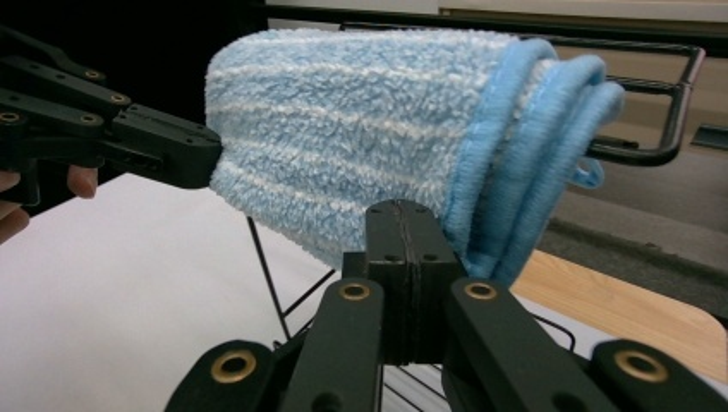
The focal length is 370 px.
> What depth does the camera see the towel at (361, 129) at?
Options: 0.05 m | 0.15 m | 0.09 m
0.15 m
> Pixel (455, 122) vs pixel (629, 218), which is nearer the lens?
Options: pixel (455, 122) | pixel (629, 218)
pixel (455, 122)
> Say which is more distant from the camera: pixel (653, 289) or pixel (184, 145).
Options: pixel (184, 145) | pixel (653, 289)
pixel (653, 289)
> depth of pixel (668, 234)
Options: 3.78 m | 1.29 m | 2.20 m
1.29 m
